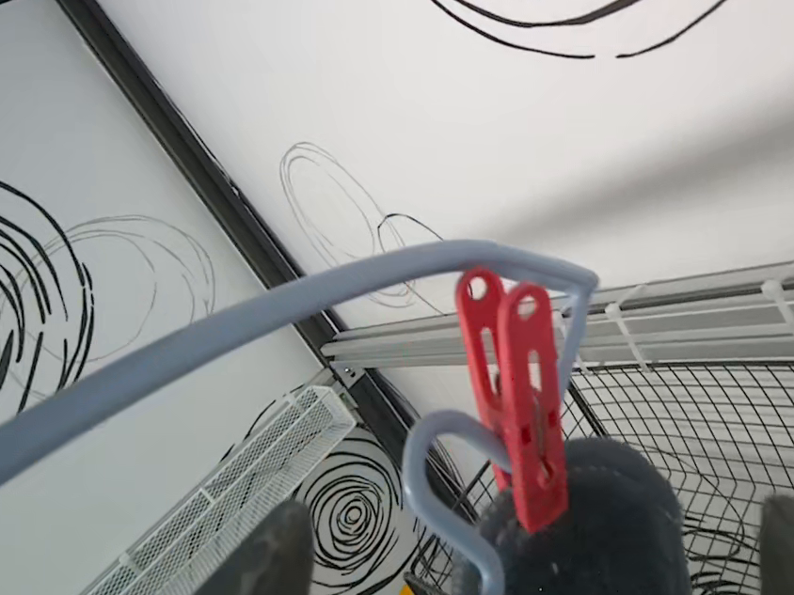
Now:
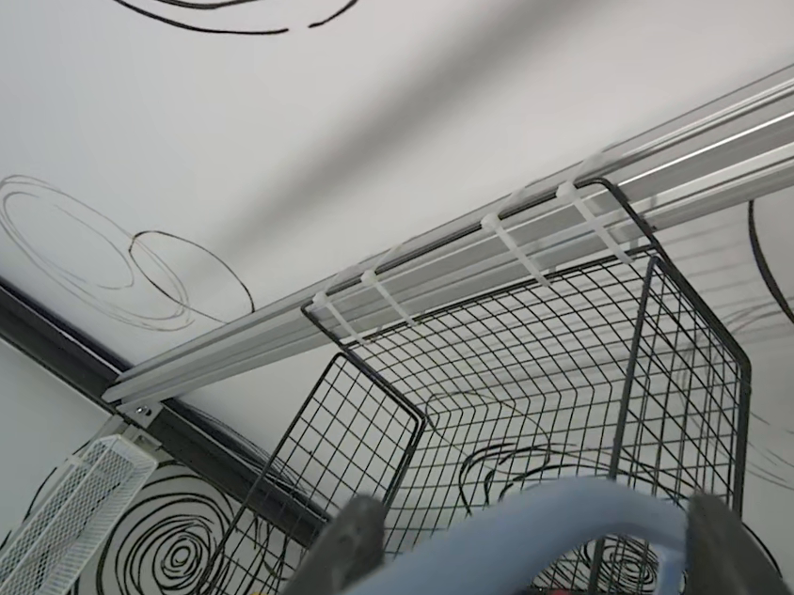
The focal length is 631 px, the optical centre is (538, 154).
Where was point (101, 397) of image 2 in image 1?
[319, 348]
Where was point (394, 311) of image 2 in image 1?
[628, 351]
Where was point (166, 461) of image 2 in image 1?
[359, 424]
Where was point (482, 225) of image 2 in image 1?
[760, 289]
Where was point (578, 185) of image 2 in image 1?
out of view
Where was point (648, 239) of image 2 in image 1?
out of view
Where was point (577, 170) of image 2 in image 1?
out of view
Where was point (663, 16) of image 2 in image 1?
out of view
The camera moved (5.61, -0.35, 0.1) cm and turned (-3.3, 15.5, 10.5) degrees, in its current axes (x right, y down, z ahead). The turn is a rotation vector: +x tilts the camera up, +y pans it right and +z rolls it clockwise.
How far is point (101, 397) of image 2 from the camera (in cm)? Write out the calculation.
Match in image 1: (319, 348)
Lens distortion: small, but non-square pixels can throw off triangulation
Estimated depth: about 70.6 cm
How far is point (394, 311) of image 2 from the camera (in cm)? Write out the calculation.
Match in image 1: (628, 351)
Lens distortion: small, but non-square pixels can throw off triangulation
Estimated depth: about 38.6 cm
